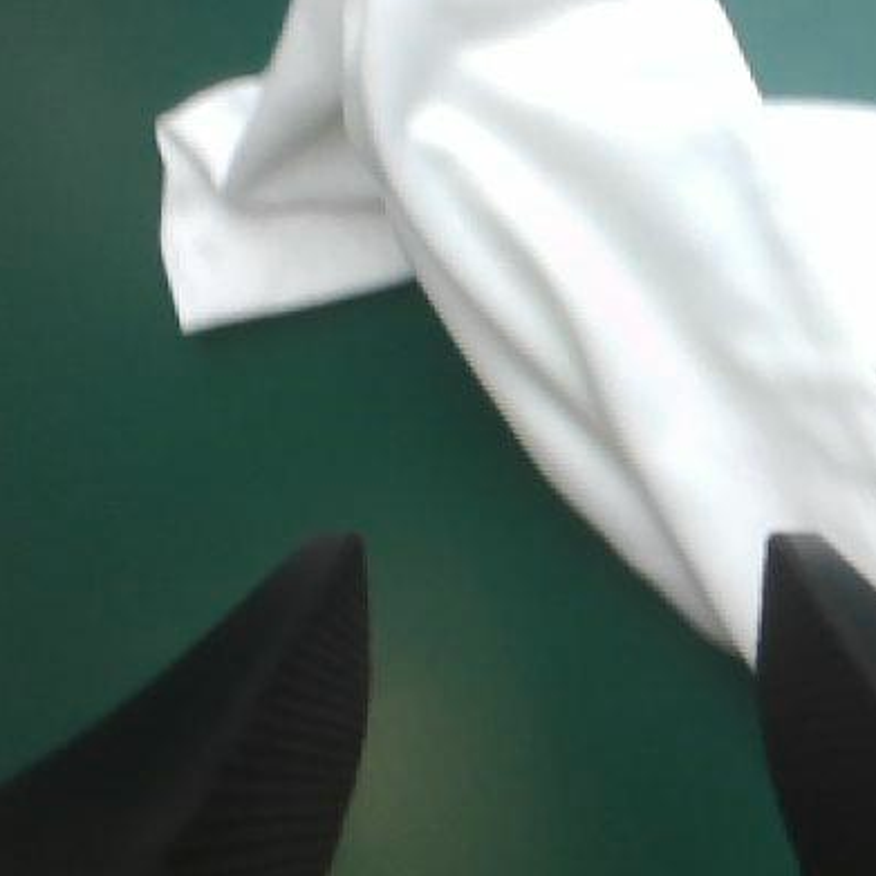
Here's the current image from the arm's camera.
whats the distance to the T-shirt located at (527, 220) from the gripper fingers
Distance is 12.1 centimeters.
